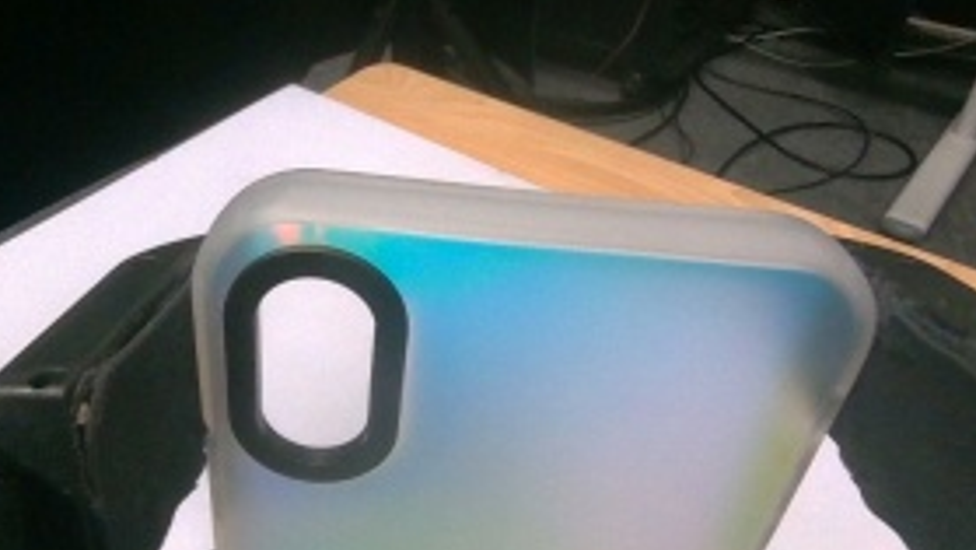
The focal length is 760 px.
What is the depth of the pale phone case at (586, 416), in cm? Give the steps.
Real size ≈ 6.5 cm
Endpoints: (208, 416), (830, 416)
Size in pixels = 830 - 208 = 622 px
Depth = focal length * real size / size in pixels = 760 * 6.5 / 622 = 7.9 cm
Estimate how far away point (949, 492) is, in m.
0.071
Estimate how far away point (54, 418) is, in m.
0.062
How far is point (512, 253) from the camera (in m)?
0.071
